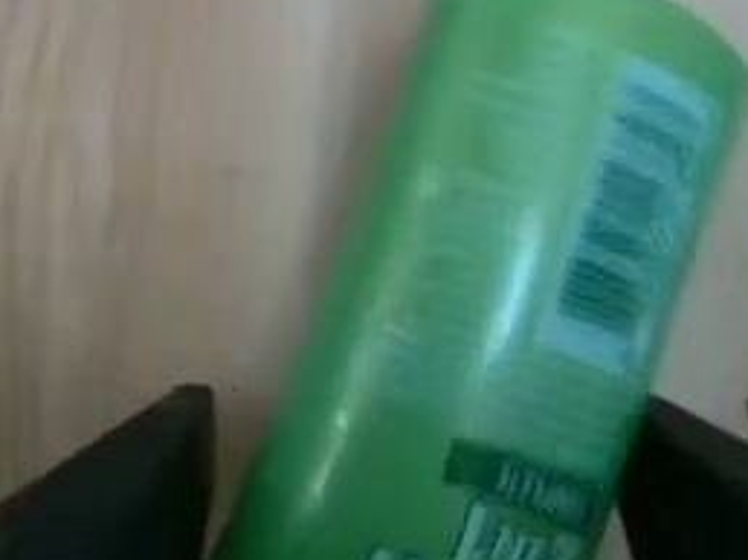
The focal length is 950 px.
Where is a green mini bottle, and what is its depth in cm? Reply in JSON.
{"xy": [413, 538], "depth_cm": 8.3}
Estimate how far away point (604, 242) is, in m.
0.09
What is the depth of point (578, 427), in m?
0.09
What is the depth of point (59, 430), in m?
0.11
